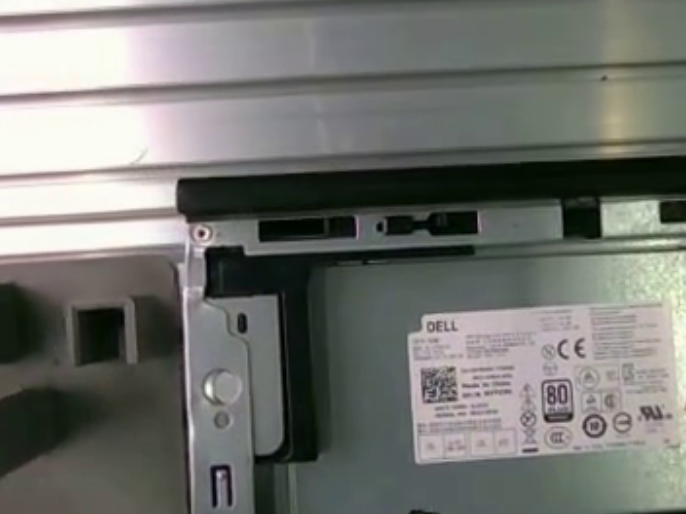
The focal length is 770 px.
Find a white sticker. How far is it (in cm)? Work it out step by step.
Position in the image: (536, 380)
Edge pixels: (412, 390), (673, 372)
Size in pixels = sqrt((673 - 412)^2 + (390 - 372)^2) = 262 px
Physical size ≈ 7.6 cm
Depth = focal length * physical size / size in pixels = 770 * 7.6 / 262 = 22.3 cm
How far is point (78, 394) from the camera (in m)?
0.369
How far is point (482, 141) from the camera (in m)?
0.383
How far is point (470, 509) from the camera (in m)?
0.220
